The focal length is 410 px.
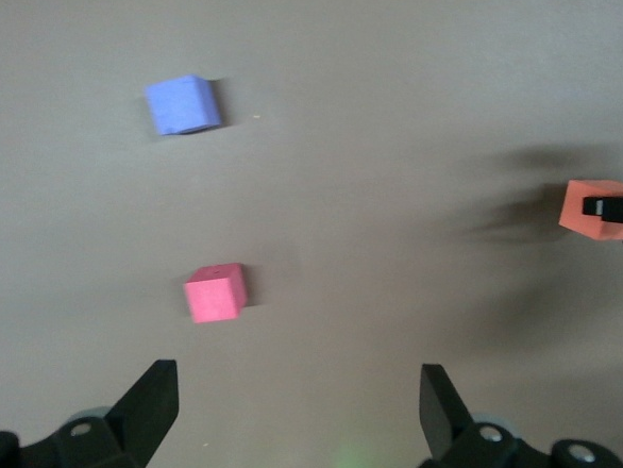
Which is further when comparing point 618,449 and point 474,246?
point 618,449

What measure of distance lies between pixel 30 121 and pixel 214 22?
11.22 inches

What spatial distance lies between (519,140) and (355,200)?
229mm

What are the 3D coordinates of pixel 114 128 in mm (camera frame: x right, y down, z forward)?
(-265, -142, 559)

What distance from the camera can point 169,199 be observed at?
580 mm

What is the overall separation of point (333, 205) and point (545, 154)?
0.291 metres

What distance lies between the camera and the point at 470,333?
60.6 centimetres

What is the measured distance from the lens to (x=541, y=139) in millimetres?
529

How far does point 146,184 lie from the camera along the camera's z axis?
57.7cm

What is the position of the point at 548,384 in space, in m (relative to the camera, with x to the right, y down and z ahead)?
(0.365, 0.232, 0.620)

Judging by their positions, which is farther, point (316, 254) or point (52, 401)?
point (52, 401)

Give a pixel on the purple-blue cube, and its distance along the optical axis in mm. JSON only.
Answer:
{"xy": [182, 105], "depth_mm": 490}

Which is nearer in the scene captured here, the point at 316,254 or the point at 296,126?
the point at 296,126

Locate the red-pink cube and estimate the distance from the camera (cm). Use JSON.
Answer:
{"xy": [215, 293], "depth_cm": 54.9}

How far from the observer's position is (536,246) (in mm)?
566

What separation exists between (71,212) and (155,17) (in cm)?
29.1

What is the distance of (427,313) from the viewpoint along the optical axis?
1.973 feet

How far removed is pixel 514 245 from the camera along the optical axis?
1.861ft

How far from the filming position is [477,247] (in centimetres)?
57.1

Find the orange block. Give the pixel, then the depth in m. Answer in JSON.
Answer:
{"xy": [574, 212], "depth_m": 0.488}
